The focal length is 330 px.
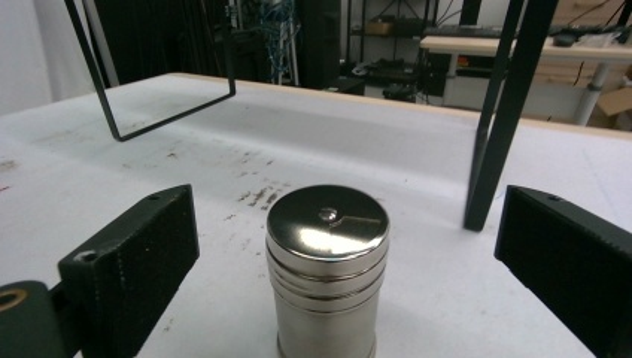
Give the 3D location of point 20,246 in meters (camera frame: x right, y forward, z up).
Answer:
(-0.193, 0.211, -0.045)

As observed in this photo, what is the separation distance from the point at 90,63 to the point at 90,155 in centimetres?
9.1

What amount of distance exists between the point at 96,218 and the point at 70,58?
1739 millimetres

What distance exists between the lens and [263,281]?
185 mm

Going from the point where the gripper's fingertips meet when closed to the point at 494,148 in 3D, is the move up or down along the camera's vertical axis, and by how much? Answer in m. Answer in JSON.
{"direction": "up", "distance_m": 0.024}

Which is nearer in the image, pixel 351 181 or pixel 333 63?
pixel 351 181

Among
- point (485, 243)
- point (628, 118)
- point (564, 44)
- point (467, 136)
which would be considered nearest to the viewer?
point (485, 243)

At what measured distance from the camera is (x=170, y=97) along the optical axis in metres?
0.503

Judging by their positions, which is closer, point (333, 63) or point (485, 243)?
point (485, 243)

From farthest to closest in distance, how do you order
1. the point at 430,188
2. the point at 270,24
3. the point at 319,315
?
the point at 270,24, the point at 430,188, the point at 319,315

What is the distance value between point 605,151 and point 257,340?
375 mm

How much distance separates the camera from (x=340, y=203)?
0.112 metres

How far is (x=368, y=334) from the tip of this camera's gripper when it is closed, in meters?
0.055

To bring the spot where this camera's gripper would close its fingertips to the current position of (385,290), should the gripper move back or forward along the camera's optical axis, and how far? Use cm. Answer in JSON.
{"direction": "forward", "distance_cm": 6.6}

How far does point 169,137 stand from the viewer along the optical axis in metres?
0.364

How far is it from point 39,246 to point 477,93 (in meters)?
1.743

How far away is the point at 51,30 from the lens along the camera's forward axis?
1.446 m

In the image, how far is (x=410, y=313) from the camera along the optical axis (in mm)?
164

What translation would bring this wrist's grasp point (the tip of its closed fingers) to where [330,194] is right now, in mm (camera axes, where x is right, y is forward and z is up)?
(-4, 5, 1)

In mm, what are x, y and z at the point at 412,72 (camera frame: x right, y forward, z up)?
(827, 2774, 907)

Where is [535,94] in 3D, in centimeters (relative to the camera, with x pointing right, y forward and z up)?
(101.5, 148.3, 38.4)

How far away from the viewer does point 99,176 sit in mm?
290

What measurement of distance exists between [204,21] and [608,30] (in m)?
1.497

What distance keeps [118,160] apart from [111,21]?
71.09 inches

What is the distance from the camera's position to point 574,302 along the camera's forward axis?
7.3cm

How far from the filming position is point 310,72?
2463 millimetres

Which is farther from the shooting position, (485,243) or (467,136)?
(467,136)
